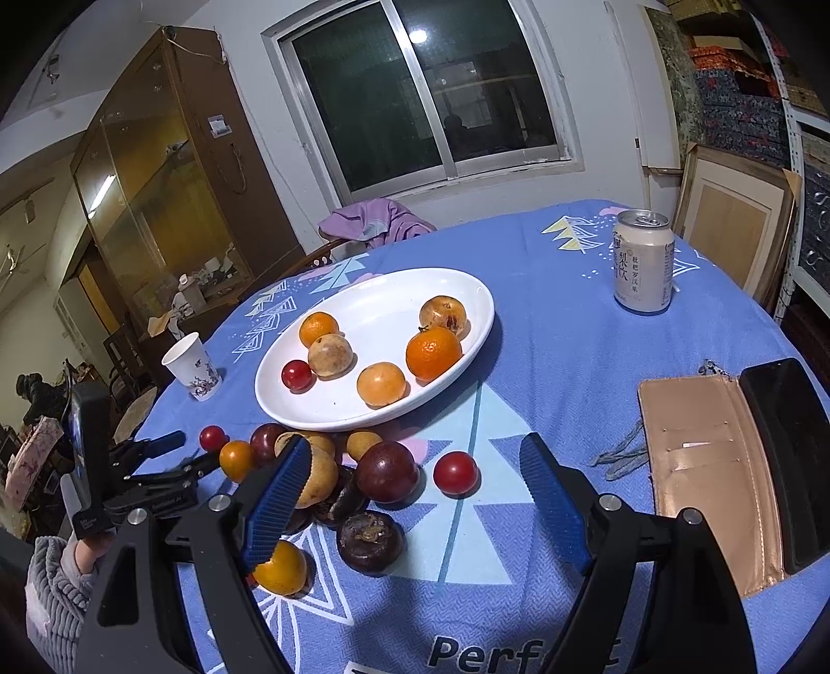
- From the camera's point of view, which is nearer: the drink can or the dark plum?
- The dark plum.
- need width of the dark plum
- About 3.8 centimeters.
